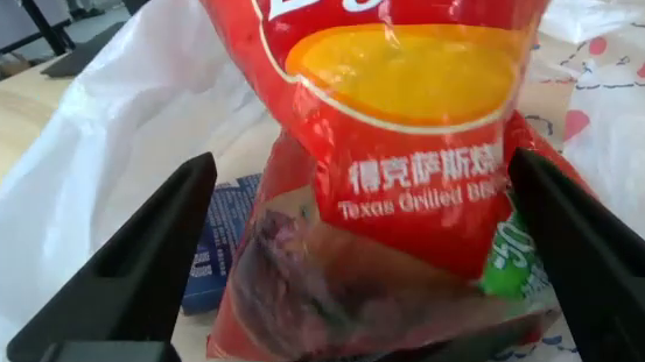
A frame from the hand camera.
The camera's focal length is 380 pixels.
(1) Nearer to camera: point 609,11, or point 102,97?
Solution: Point 102,97.
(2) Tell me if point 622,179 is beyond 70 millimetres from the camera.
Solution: Yep.
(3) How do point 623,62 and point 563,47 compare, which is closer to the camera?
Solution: Point 623,62.
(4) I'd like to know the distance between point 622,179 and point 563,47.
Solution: 124 millimetres.
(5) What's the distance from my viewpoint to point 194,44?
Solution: 183 millimetres.
